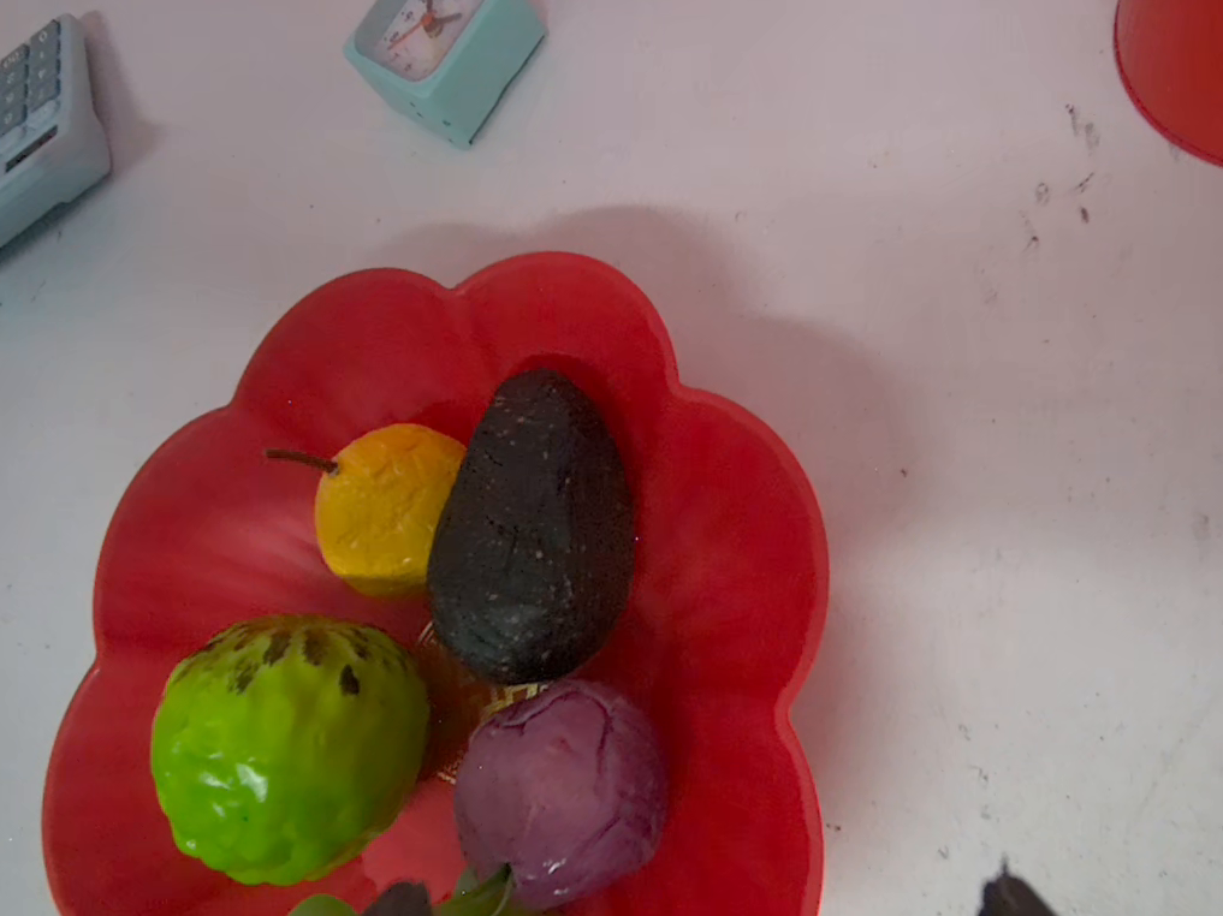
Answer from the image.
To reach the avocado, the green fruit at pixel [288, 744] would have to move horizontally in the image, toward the right.
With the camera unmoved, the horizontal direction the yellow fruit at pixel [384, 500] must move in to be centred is right.
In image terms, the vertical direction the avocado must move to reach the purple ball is down.
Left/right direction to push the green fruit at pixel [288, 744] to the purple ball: right.
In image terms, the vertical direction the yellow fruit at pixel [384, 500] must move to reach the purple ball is down.
